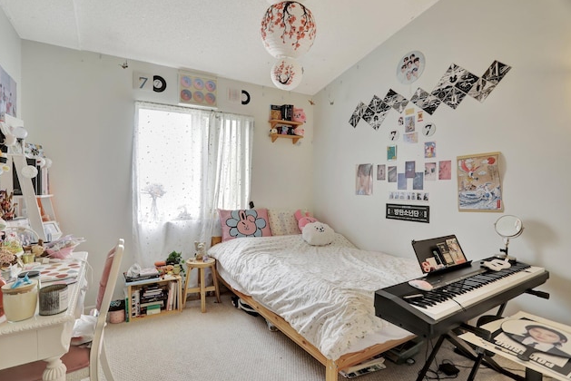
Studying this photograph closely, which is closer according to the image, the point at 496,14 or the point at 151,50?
the point at 496,14

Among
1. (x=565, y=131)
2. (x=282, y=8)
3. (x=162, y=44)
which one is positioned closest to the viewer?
(x=282, y=8)

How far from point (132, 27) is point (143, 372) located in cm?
268

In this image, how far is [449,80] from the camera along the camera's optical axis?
95.7 inches

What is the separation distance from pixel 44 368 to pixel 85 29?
2513 millimetres

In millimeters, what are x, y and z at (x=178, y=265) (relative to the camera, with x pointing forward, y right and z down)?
(2933, -1106, 773)

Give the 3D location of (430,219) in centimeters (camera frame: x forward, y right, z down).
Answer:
(256, 130, 26)

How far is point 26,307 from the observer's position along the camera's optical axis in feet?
3.28

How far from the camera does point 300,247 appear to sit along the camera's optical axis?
9.89ft

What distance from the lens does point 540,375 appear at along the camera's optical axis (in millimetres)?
1230

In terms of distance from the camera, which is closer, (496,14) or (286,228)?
(496,14)

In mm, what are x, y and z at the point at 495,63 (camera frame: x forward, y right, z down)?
(2159, 1585, -964)

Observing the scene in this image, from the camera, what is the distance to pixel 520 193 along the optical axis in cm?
203

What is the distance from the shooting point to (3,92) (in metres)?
1.99

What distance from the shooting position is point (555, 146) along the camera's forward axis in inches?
74.0

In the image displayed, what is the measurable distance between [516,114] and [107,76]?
3.53 m

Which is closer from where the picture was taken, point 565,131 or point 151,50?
point 565,131

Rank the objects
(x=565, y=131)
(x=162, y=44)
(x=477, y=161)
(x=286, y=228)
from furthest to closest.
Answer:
(x=286, y=228), (x=162, y=44), (x=477, y=161), (x=565, y=131)

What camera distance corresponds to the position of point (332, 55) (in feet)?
10.2

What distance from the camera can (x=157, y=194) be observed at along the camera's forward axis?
9.88 feet

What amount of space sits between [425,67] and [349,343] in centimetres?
242

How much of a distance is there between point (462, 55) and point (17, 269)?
3300mm

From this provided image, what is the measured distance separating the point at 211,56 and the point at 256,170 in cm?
136
